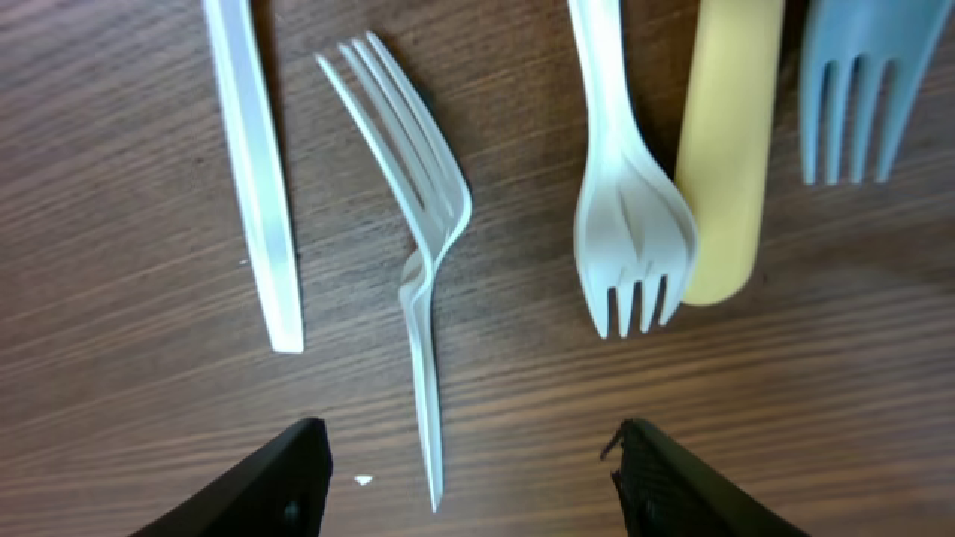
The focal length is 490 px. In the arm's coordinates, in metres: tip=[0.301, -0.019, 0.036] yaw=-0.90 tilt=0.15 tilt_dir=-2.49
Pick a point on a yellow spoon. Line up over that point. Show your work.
Yellow spoon: at (727, 114)
Spot straight below the gripper: (476, 295)
Offset right in the picture ≈ 0.052 m
Offset up in the picture ≈ 0.052 m
Picture right, in the arm's axes = (cos(yaw), sin(yaw)) = (cos(-0.90), sin(-0.90)) = (0.622, -0.783)
Picture up, in the arm's axes = (-sin(yaw), cos(yaw)) = (0.783, 0.622)
Move = offset right * picture right + offset up * picture up = 0.052 * (0.622, -0.783) + 0.052 * (0.783, 0.622) = (0.073, -0.008) m
Target = tip + move = (0.301, -0.019) + (0.073, -0.008) = (0.374, -0.027) m
Length of the move = sqrt(0.073^2 + (-0.008)^2) = 0.073 m
Lined up already (within 0.02 m)? 0.073 >= 0.02, so no
